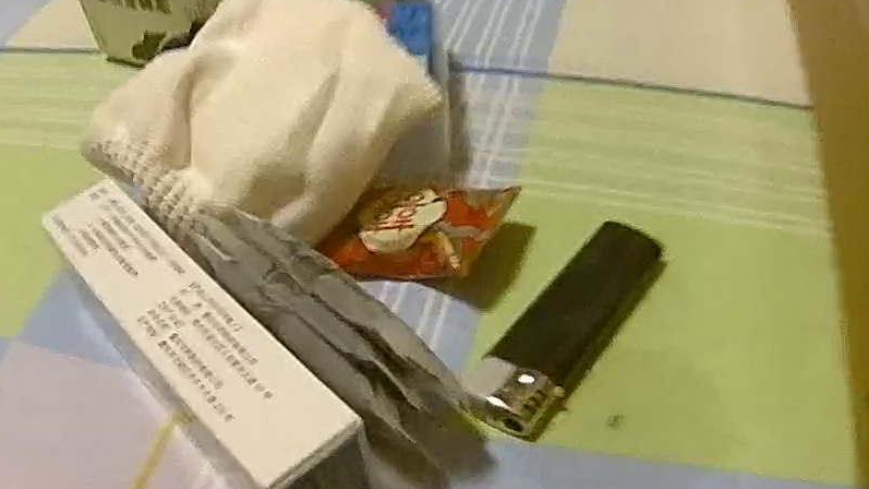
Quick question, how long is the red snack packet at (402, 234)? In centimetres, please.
close to 4.9 cm
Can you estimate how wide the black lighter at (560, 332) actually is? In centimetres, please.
2.3 cm, roughly.
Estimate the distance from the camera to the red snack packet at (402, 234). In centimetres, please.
Roughly 23.9 cm.
